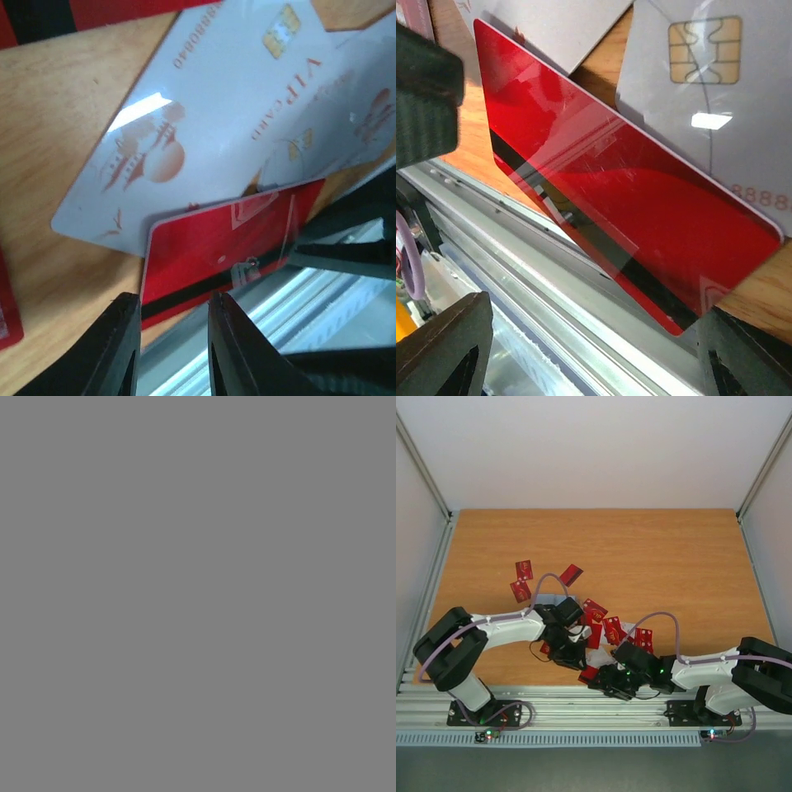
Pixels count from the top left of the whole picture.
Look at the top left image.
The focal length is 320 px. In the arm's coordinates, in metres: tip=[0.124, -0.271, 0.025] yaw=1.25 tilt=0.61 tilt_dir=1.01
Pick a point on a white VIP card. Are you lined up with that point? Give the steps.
White VIP card: pixel (241, 116)
Spot straight below the gripper: (148, 276)
Offset right in the image ≈ 0.033 m
Offset up in the image ≈ 0.048 m
Image right, in the arm's axes = (cos(yaw), sin(yaw)) = (cos(1.25), sin(1.25)) = (0.315, 0.949)
Image up, in the arm's axes = (-sin(yaw), cos(yaw)) = (-0.949, 0.315)
Move = offset right × image right + offset up × image up = 0.033 × (0.315, 0.949) + 0.048 × (-0.949, 0.315) = (-0.035, 0.046) m
New position = tip + move = (0.124, -0.271) + (-0.035, 0.046) = (0.089, -0.225) m
Length of the move = √((-0.035)² + 0.046²) = 0.058 m
Lined up (within 0.02 m)? 0.058 ≥ 0.02, so no
